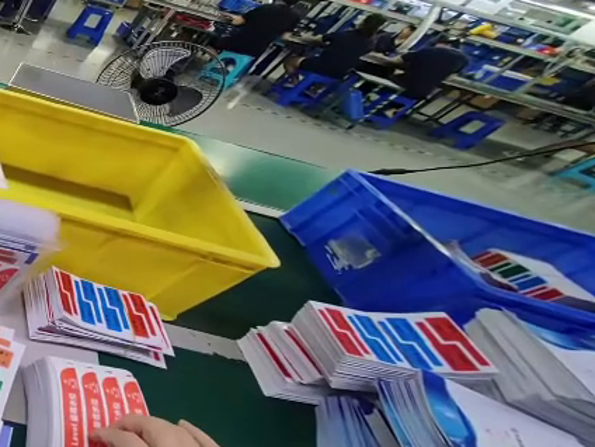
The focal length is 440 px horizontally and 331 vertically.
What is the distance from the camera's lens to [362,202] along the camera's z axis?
40.47 inches

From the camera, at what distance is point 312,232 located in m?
1.075

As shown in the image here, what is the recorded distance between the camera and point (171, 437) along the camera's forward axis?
358mm

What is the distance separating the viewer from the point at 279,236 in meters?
1.116

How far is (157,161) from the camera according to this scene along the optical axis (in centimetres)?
79.5

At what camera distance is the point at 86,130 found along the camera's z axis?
692 mm

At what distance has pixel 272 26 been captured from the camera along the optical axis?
542.7cm

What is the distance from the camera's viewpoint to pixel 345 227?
104.5cm

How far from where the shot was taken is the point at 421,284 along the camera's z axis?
92.6cm
